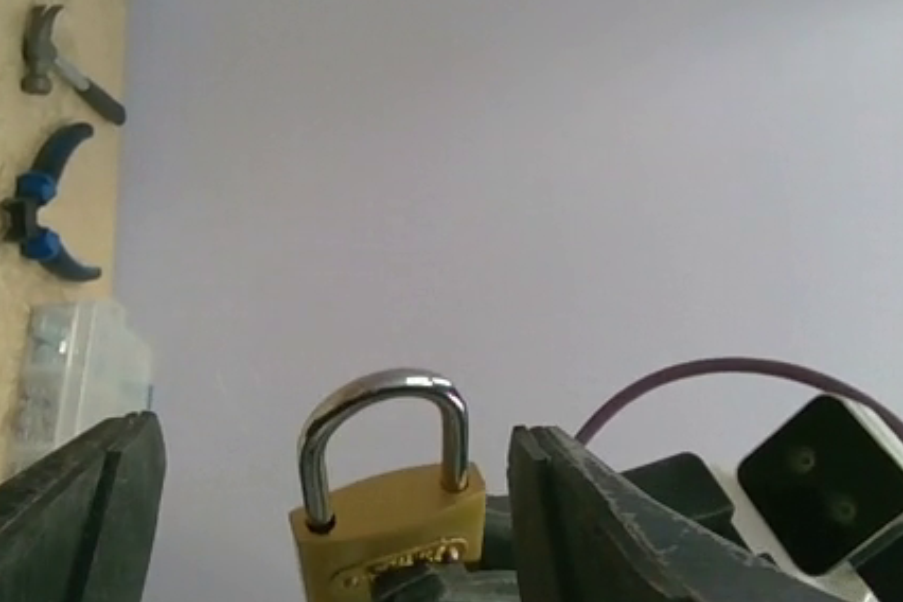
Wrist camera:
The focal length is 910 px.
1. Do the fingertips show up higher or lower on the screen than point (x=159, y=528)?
higher
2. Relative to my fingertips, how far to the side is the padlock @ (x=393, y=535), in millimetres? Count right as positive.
+10
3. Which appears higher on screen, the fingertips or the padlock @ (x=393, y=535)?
the fingertips
